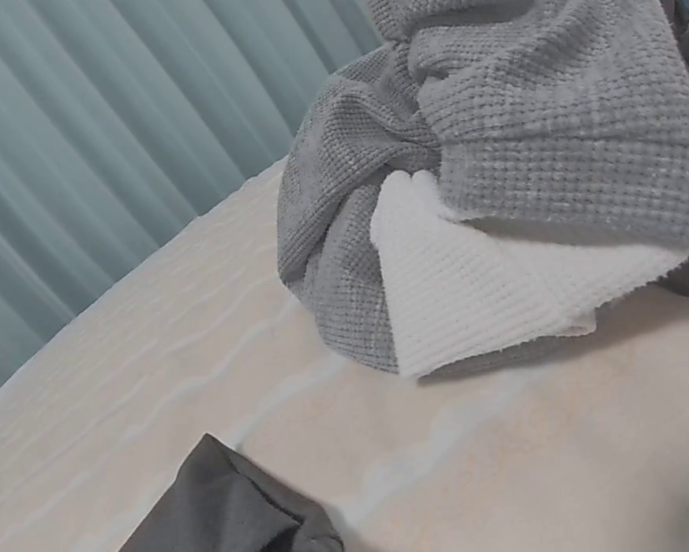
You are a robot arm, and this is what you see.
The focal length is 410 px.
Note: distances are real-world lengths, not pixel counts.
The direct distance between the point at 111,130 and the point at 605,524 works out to 1.419m.
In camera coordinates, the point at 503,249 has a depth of 0.119m.
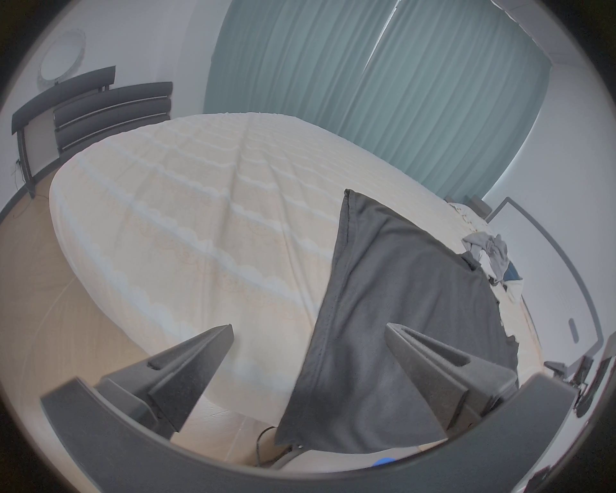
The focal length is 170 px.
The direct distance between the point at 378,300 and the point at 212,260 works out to 0.180m.
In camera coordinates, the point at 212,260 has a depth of 0.143m.
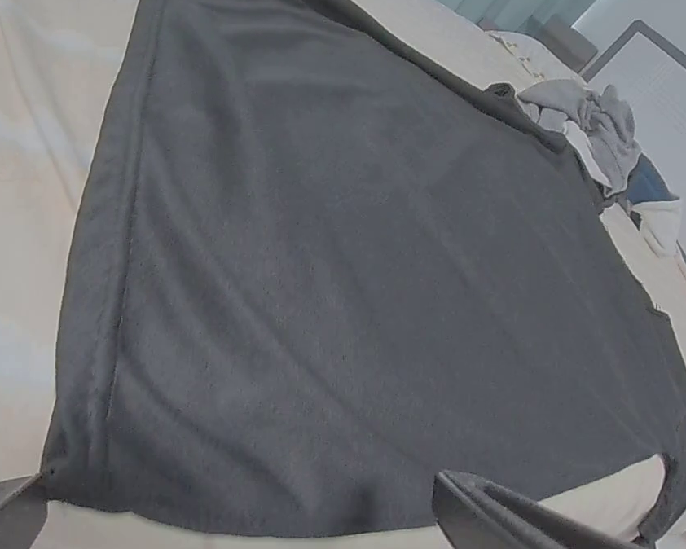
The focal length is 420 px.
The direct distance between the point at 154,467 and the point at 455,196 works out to 0.229m.
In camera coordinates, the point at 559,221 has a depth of 0.374m.
